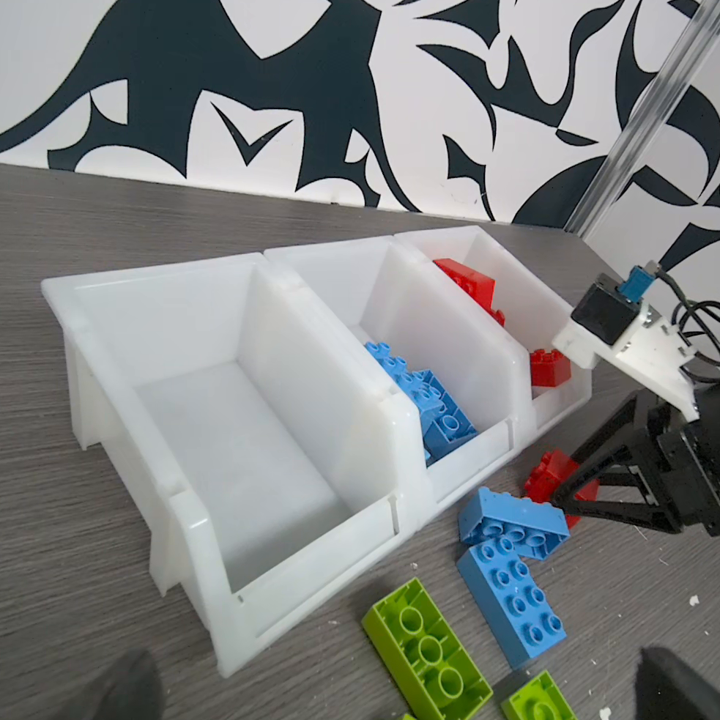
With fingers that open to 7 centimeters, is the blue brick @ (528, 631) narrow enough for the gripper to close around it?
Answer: yes
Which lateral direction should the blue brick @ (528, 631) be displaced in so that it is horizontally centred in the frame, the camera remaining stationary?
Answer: left
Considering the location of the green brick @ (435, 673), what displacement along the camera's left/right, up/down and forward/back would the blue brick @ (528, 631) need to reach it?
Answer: 5.5 centimeters left, 0.5 centimeters down, 3.3 centimeters back
